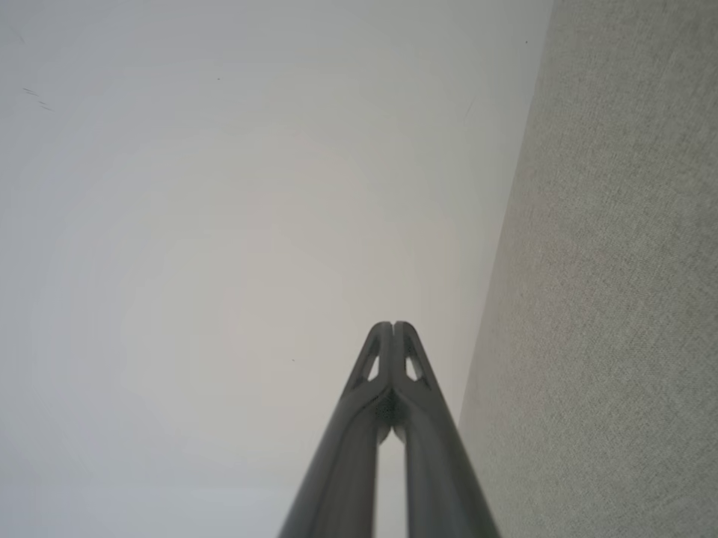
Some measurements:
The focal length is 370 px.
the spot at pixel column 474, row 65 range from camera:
47.3 cm
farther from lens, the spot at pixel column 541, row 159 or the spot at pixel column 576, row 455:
the spot at pixel column 541, row 159
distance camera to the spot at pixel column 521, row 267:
31.8 cm
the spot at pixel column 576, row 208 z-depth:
22.6 cm
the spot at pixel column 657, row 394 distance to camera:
15.7 cm
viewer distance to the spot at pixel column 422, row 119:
50.1 cm
